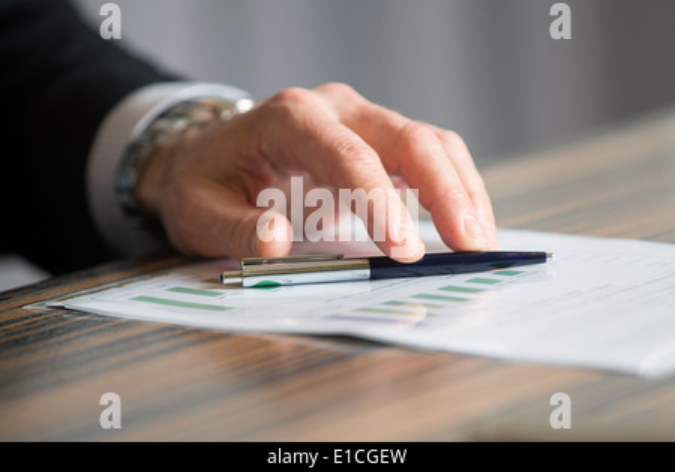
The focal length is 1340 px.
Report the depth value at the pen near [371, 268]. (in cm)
49.0 cm
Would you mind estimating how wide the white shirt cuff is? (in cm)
8.0 cm
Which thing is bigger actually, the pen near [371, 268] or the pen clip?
the pen
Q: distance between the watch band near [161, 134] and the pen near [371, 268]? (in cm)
19.1 cm
